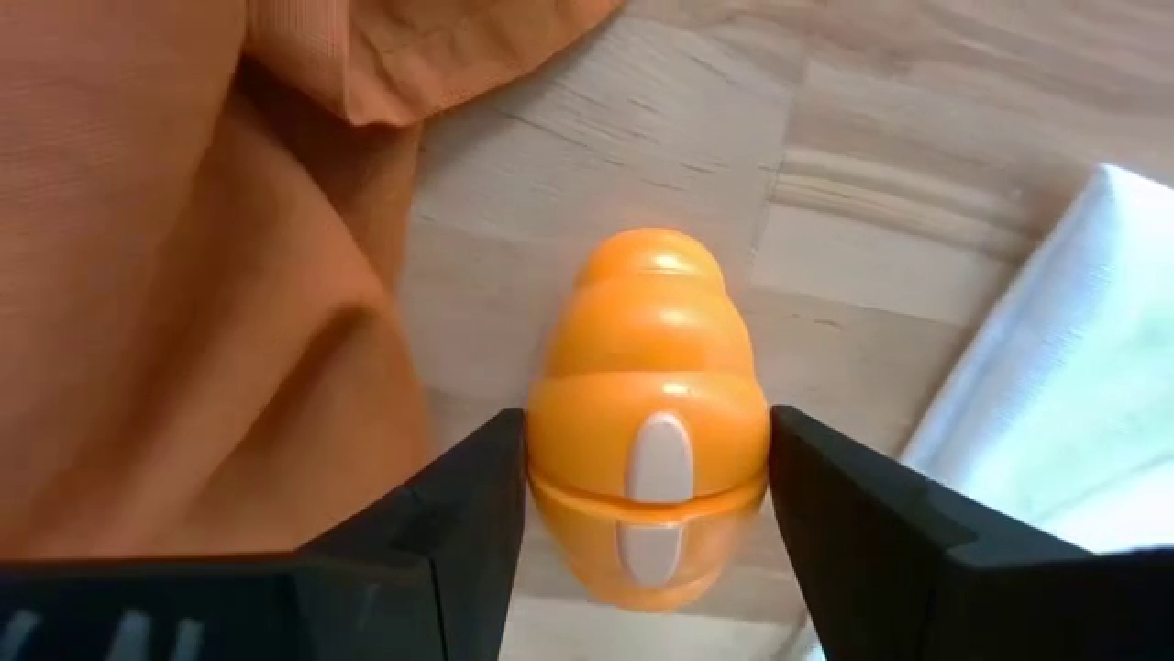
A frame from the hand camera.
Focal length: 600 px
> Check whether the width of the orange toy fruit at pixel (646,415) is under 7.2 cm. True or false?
true
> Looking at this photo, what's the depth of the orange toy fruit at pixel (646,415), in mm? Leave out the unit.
91
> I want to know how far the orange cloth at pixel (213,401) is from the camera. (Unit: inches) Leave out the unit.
3.9
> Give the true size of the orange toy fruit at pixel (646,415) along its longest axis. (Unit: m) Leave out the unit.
0.065
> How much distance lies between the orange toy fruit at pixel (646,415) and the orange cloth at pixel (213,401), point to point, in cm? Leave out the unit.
7.3
